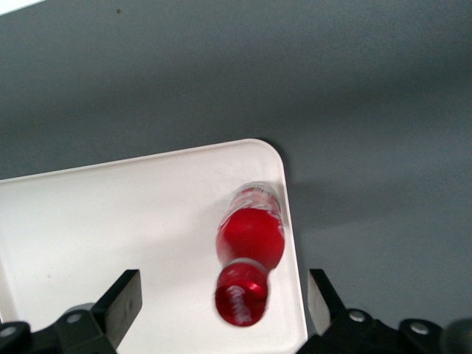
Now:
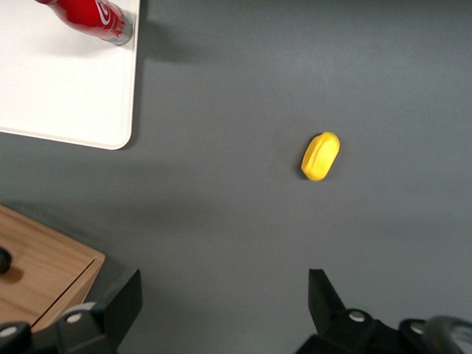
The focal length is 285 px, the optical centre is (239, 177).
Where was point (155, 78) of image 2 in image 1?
[322, 250]
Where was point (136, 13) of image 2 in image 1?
[280, 182]
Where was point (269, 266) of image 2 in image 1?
out of view
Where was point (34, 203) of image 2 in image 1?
out of view
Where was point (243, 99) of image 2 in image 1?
[455, 240]
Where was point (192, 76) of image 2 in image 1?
[373, 232]
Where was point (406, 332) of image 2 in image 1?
on the gripper
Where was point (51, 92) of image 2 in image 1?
[190, 307]
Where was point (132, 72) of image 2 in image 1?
[289, 253]
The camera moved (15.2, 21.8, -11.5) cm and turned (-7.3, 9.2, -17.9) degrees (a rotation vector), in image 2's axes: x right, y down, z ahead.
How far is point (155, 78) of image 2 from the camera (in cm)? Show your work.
Same point in image 1: (322, 250)
Lens distortion: small
With the camera's turn undone = (322, 250) rotated by (7.3, -9.2, 17.9) degrees = (254, 225)
Disparity in y = 225 − 78 = 147 px
Pixels from centre = 225 − 177 = 48 px
Depth = (focal length × move down − pixels from centre × move ahead) ÷ disparity = (285 × 21.8 − 48 × (-11.5)) ÷ 147 = (6213 − (-552)) ÷ 147 = 6765 ÷ 147 = 46.0 cm
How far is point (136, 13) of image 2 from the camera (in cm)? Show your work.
Same point in image 1: (280, 182)
Lens distortion: small
With the camera's turn undone = (280, 182) rotated by (7.3, -9.2, 17.9) degrees = (237, 151)
Disparity in y = 151 − 13 = 138 px
Pixels from centre = 151 − 177 = -26 px
Depth = (focal length × move down − pixels from centre × move ahead) ÷ disparity = (285 × 21.8 − (-26) × (-11.5)) ÷ 138 = (6213 − 299) ÷ 138 = 5914 ÷ 138 = 42.9 cm
